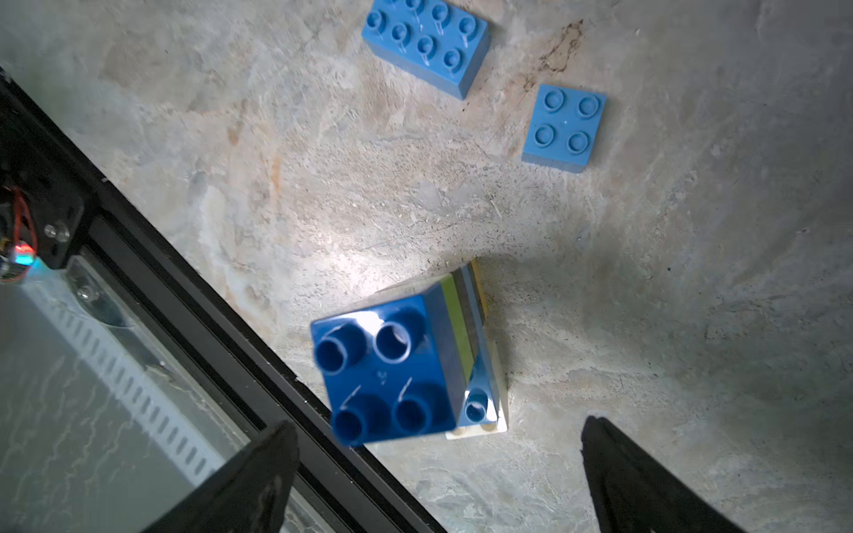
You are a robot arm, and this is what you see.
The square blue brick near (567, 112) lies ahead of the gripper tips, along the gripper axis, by 4 inches.
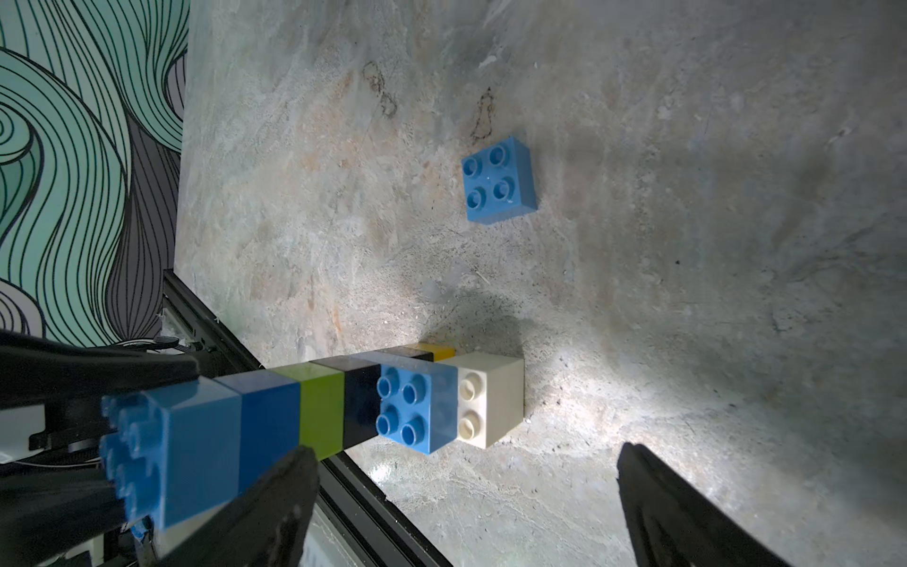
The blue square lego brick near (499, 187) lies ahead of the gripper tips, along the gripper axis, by 4 inches.
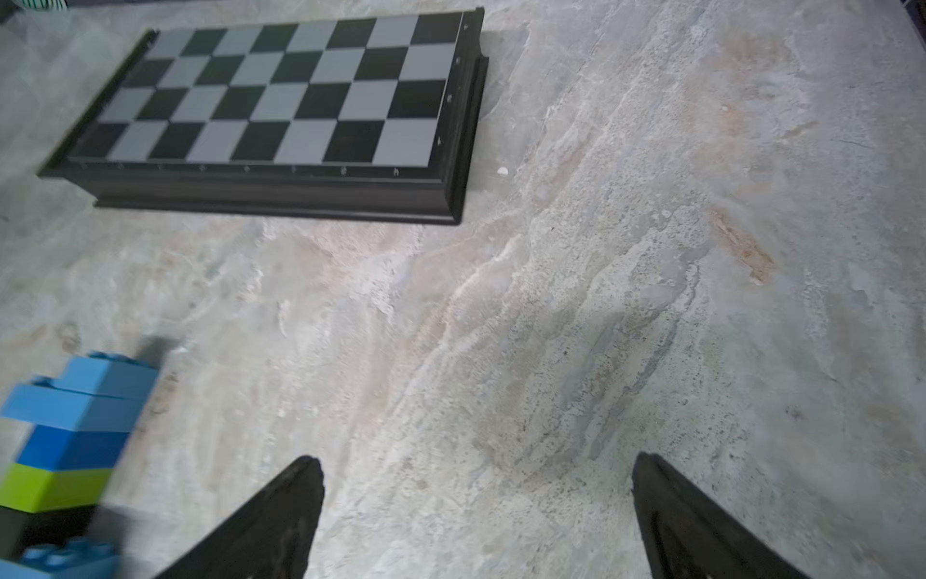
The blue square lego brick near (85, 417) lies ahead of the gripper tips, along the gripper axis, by 3 inches.
